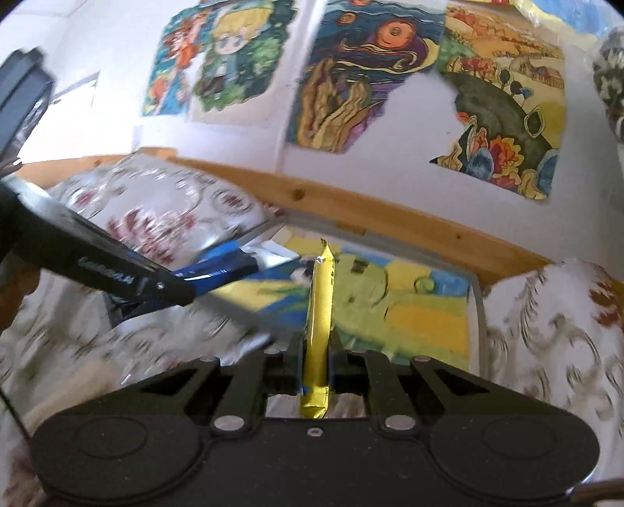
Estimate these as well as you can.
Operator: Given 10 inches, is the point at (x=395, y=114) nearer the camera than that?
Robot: No
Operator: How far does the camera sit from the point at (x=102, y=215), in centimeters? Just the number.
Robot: 35.6
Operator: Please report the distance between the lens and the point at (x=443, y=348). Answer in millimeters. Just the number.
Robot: 315
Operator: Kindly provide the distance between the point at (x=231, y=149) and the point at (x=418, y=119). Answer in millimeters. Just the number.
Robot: 418
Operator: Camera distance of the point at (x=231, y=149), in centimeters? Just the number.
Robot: 62.2
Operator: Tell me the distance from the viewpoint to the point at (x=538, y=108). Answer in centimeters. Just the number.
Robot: 35.5
